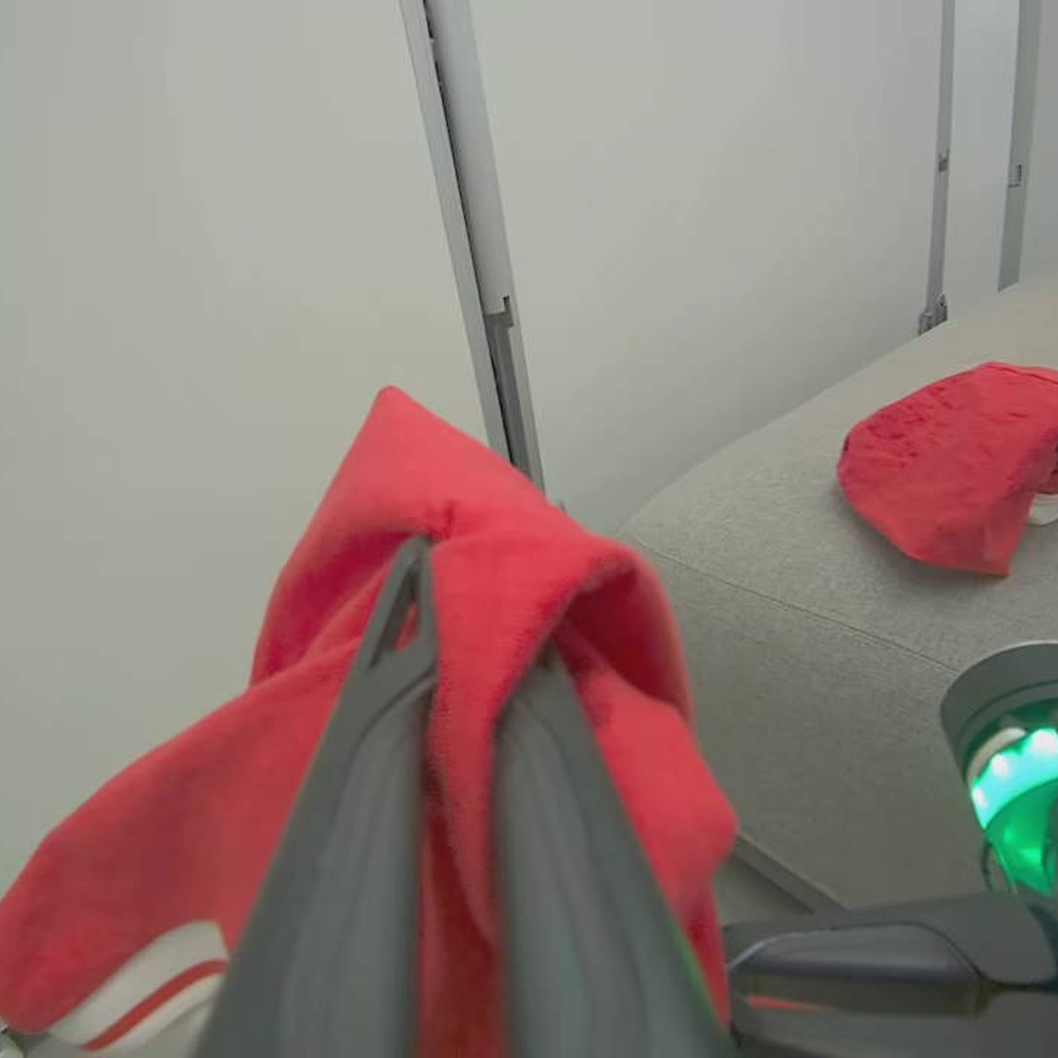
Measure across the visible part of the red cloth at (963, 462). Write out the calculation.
True size ≈ 13.2 cm
Edge pixels: (892, 541), (1051, 368)
Size in pixels = sqrt((1051 - 892)^2 + (541 - 368)^2) = 235 px
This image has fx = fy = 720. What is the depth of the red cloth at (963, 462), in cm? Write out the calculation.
Depth = focal length * true size / size in pixels = 720 * 13.2 / 235 = 40.4 cm
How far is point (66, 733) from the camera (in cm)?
59.4
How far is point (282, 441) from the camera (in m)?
0.656
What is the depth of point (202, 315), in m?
0.587
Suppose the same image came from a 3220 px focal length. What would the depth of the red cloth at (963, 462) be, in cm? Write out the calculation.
Depth = focal length * true size / size in pixels = 3220 * 13.2 / 235 = 180.9 cm
